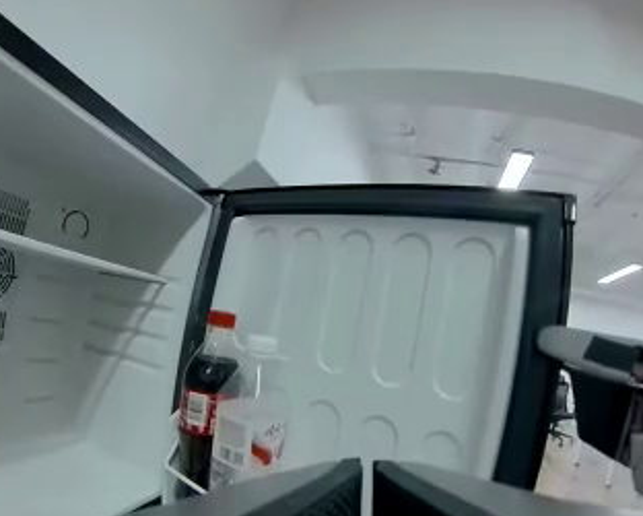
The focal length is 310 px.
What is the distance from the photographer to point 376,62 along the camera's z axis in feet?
4.11

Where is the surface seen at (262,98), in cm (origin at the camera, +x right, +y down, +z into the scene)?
(-23.9, -63.3, 120.0)

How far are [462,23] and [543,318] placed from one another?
1.53 m

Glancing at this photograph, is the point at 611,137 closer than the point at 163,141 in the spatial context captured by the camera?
No

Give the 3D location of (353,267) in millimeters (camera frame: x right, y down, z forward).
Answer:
(30, 8, 289)

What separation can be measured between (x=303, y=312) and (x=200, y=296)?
0.508 ft

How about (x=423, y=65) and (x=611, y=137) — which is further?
(x=611, y=137)

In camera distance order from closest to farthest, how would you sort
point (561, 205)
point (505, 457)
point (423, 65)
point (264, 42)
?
point (505, 457), point (561, 205), point (423, 65), point (264, 42)

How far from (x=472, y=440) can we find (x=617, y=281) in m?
6.17

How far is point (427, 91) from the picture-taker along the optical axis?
1.28m

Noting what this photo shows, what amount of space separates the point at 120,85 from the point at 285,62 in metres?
0.69

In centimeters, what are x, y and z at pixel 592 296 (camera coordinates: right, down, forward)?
(465.4, 51.5, 416.5)

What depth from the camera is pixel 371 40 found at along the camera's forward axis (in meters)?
1.29

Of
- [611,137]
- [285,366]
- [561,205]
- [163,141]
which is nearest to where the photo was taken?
[561,205]

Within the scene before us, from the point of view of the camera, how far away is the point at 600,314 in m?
4.05

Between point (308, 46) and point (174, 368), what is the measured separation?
60.77 inches

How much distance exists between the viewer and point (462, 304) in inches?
9.29

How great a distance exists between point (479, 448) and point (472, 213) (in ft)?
0.64

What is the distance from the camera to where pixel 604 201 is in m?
2.92

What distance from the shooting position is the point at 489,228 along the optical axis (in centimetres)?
23.9

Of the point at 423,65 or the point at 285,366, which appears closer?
the point at 285,366

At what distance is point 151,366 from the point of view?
0.40m

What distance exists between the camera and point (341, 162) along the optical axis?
2616mm
